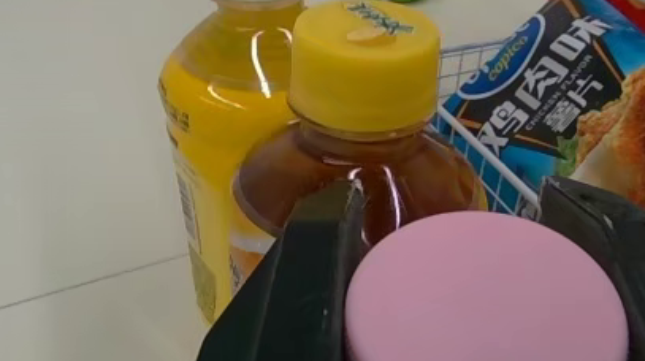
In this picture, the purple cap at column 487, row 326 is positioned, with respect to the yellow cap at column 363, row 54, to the right.
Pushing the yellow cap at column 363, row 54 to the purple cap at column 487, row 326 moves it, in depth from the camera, closer
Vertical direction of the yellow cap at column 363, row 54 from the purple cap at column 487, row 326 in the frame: up
